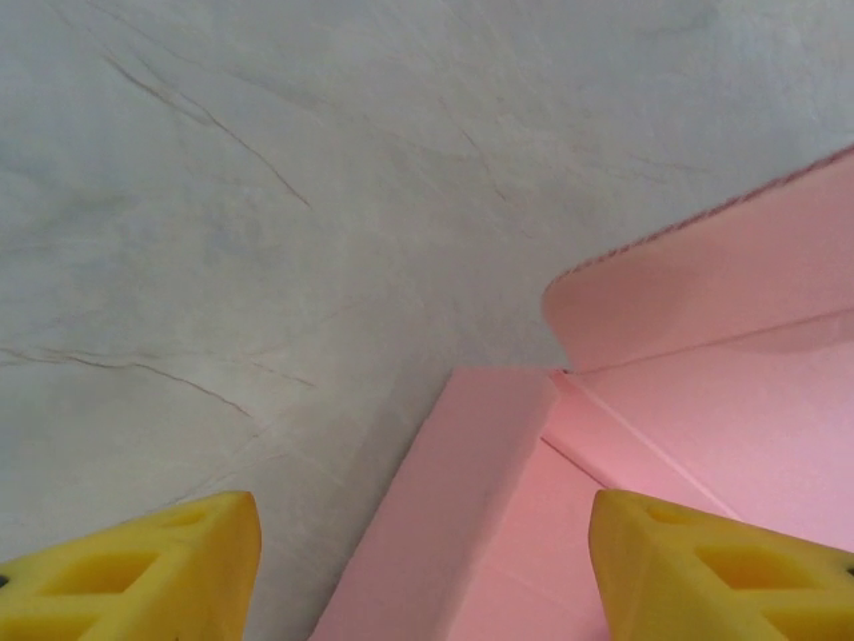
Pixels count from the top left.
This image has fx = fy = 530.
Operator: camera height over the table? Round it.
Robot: around 13 centimeters
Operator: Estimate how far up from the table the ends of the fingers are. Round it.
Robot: around 5 centimeters
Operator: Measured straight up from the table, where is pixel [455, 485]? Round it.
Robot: around 3 centimeters
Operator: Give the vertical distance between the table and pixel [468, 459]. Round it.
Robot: around 3 centimeters
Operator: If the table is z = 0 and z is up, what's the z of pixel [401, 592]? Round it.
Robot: around 3 centimeters
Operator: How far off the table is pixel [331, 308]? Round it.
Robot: around 0 centimeters
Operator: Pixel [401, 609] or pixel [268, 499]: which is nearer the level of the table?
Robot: pixel [268, 499]
